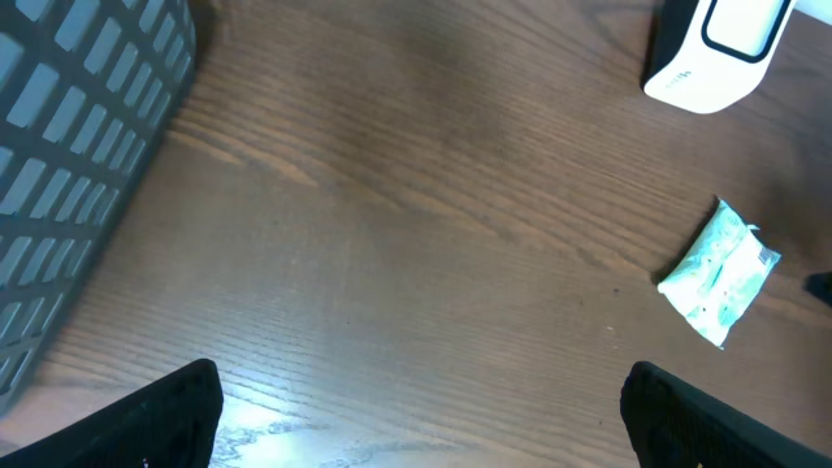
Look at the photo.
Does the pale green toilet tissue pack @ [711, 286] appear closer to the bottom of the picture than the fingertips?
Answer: Nope
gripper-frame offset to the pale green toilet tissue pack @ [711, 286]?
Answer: 299 millimetres to the right / 163 millimetres down / 291 millimetres forward
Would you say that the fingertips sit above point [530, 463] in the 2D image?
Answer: Yep
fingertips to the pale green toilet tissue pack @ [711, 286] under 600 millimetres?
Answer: Yep
